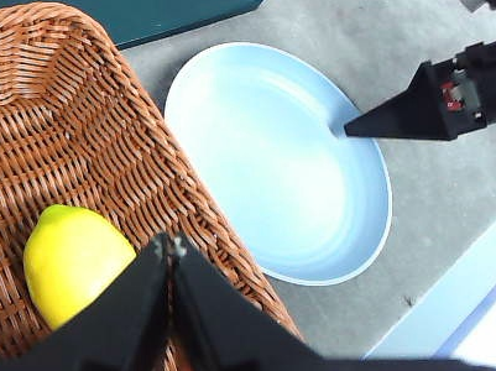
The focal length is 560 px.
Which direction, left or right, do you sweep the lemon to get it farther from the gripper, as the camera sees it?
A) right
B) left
B
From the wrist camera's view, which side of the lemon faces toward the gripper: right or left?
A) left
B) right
B
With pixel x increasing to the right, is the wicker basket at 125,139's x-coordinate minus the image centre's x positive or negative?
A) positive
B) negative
B
